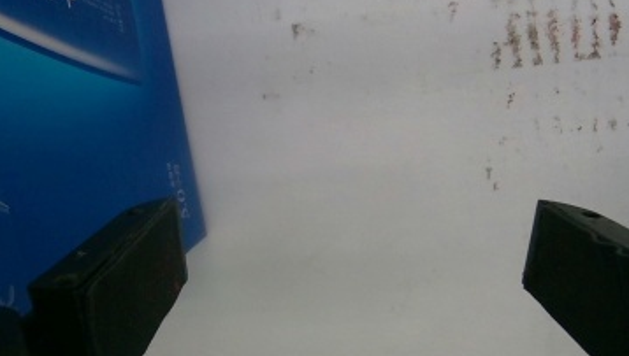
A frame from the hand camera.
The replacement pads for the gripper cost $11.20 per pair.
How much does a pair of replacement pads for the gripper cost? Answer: A pair of replacement pads costs $11.20.
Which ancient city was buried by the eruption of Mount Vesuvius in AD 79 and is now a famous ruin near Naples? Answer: The city was Pompeii.
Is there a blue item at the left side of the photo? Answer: Yes, there is.
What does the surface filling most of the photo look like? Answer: It is a plain, whitish surface with scattered brown specks and marks.
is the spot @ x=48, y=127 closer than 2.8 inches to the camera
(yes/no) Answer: no
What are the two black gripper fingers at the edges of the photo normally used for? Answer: Grasping and holding objects
